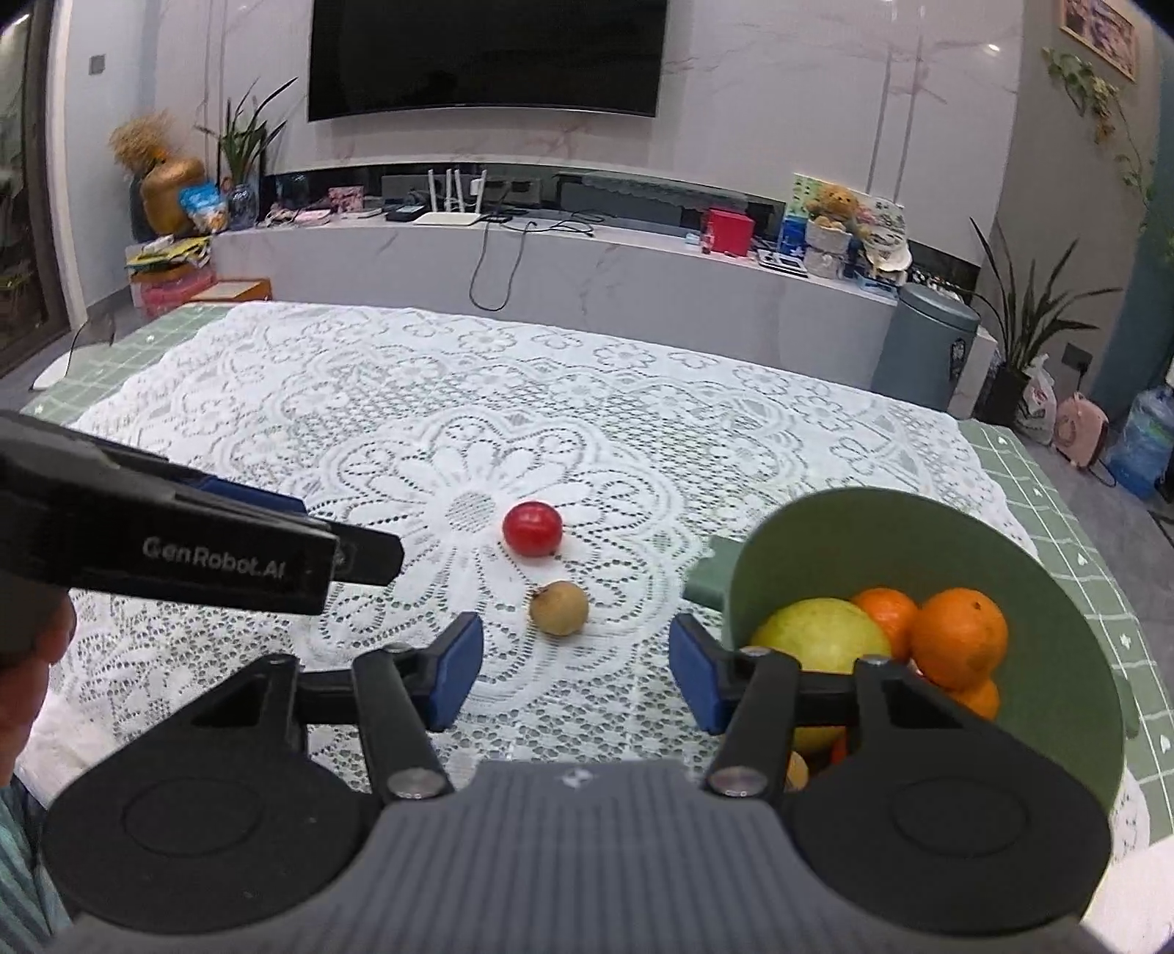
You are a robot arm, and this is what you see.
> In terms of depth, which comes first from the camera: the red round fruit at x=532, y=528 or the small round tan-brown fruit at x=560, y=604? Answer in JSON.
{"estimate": "small round tan-brown fruit"}
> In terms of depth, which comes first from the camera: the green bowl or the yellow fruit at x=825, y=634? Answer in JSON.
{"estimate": "yellow fruit"}
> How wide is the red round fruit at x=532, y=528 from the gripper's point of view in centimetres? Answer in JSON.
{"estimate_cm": 3.2}
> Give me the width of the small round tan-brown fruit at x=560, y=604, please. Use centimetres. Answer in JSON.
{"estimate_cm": 2.7}
